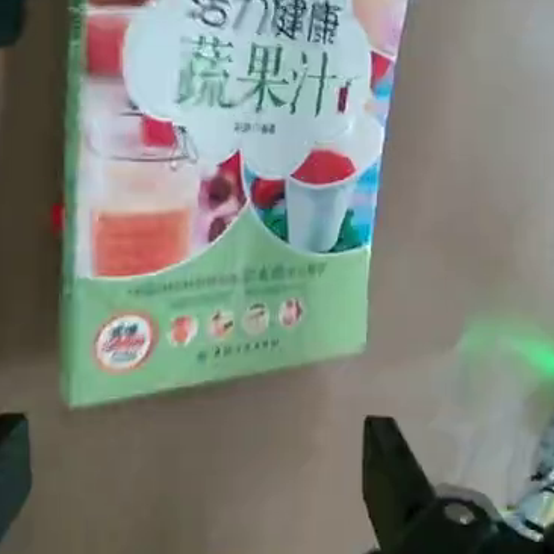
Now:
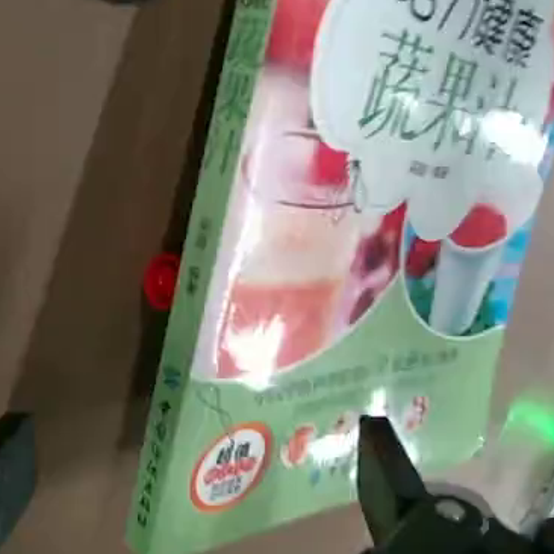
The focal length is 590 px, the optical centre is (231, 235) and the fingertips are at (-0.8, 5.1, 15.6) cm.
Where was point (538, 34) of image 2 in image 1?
[339, 18]
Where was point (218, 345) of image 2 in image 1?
[91, 255]
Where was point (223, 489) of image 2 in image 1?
[121, 357]
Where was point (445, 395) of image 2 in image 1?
[320, 300]
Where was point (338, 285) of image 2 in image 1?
[189, 213]
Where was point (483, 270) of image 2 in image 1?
[336, 201]
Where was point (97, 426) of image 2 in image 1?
[37, 325]
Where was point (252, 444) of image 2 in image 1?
[138, 326]
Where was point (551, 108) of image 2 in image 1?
[375, 70]
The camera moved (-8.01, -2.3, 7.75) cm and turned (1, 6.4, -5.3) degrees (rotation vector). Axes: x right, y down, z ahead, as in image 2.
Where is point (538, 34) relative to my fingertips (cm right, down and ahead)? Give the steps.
In image 1: (339, 18)
Lens distortion: small
Corrected for the turn = (339, 18) rotated by (-1, -6.4, 5.3) degrees = (290, 41)
Disparity in x = 290 - 538 = -248 px
Pixels from centre = 290 - 231 = 59 px
Depth = (focal length · move right - pixels from centre · move ahead) / disparity = (590 · (-8.01) - 59 · 7.75) / (-248) = (-4725.9 - 457.25) / (-248) = -5183.15 / (-248) = 20.9 cm
Right of the camera = (x - centre x) · depth / focal length = (538 - 231) · 20.9 / 590 = 10.9 cm
Down from the camera = (y - centre y) · depth / focal length = (34 - 235) · 20.9 / 590 = -7.1 cm
From the fingertips = (right, down, depth) - fingertips = (10.9, -7.1, 20.9) - (-0.8, 5.1, 15.6) = (11.7, -12.2, 5.3) cm
Would the fingertips close on that exact spot? no
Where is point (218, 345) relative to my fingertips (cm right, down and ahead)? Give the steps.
In image 1: (91, 255)
Lens distortion: small
Corrected for the turn = (91, 255) rotated by (-1, -6.4, 5.3) degrees = (17, 250)
Disparity in x = 17 - 218 = -201 px
Pixels from centre = 17 - 231 = -214 px
Depth = (focal length · move right - pixels from centre · move ahead) / disparity = (590 · (-8.01) - (-214) · 7.75) / (-201) = (-4725.9 - (-1658.5)) / (-201) = -3067.4 / (-201) = 15.3 cm
Right of the camera = (x - centre x) · depth / focal length = (218 - 231) · 15.3 / 590 = -0.3 cm
Down from the camera = (y - centre y) · depth / focal length = (345 - 235) · 15.3 / 590 = 2.9 cm
From the fingertips = (right, down, depth) - fingertips = (-0.3, 2.9, 15.3) - (-0.8, 5.1, 15.6) = (0.5, -2.2, -0.3) cm
Would the fingertips close on that exact spot? no
